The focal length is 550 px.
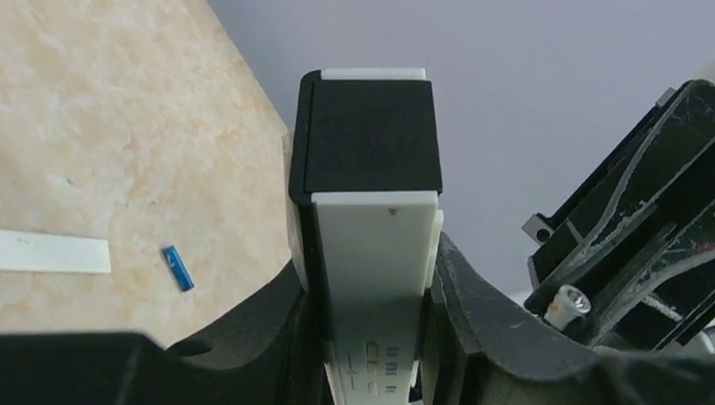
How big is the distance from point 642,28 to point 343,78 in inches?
28.75

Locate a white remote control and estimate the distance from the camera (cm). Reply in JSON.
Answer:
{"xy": [372, 249], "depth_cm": 9.0}

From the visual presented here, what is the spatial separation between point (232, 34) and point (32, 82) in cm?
40.1

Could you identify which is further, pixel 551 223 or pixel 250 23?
pixel 250 23

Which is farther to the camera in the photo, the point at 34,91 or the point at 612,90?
the point at 612,90

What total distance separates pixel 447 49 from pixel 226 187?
0.363m

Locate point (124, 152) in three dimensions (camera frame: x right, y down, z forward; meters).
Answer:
(-0.213, -0.047, 0.505)

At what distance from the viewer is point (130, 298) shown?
45.1cm

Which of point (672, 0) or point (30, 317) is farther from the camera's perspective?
point (672, 0)

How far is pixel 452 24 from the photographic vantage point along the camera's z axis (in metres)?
0.736

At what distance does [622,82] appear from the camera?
0.719 metres

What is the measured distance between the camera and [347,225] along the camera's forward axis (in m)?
0.084

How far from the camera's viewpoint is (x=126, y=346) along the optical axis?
34 millimetres

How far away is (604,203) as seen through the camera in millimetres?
207

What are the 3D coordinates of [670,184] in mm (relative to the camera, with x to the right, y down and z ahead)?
(114, -6, 192)

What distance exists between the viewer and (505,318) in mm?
86

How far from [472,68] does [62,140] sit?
525 millimetres

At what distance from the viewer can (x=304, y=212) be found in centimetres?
8.2
